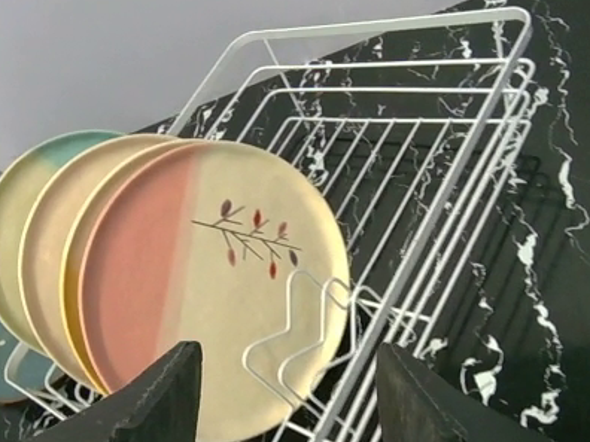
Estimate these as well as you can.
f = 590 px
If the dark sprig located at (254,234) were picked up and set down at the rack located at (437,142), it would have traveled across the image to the right.
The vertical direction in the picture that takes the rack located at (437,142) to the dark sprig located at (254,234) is down.
